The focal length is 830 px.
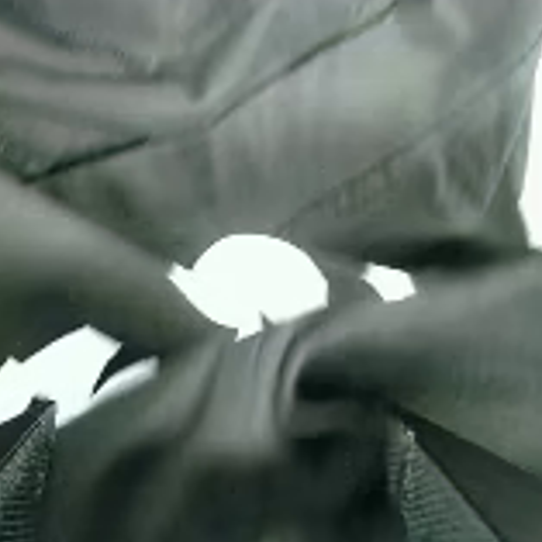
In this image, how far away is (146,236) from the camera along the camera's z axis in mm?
364

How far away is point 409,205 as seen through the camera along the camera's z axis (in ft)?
1.510

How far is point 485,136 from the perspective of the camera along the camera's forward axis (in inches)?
19.15

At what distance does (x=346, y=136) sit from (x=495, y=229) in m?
0.125

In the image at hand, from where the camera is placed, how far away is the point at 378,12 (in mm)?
430

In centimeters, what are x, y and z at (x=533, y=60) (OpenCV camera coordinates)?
(15.4, -12.4, 50.4)

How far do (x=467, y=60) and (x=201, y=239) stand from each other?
19.7 cm

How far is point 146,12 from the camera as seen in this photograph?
354 mm

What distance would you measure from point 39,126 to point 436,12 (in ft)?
0.770

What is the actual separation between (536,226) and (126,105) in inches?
11.30

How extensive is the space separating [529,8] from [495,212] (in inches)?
4.70

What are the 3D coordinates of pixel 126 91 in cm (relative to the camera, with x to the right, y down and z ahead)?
(-6.2, -7.6, 35.1)

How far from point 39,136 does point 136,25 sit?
0.065 metres

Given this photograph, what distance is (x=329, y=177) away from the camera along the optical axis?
42.6 cm

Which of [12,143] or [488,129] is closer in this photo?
[12,143]

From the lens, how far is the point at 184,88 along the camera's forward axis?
36.7 cm

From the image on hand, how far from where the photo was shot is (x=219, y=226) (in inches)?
15.21

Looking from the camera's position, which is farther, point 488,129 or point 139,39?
point 488,129

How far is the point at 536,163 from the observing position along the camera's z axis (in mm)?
519

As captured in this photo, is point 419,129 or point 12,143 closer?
point 12,143

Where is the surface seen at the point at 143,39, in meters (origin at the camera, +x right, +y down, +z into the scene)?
(-0.055, -0.099, 0.355)
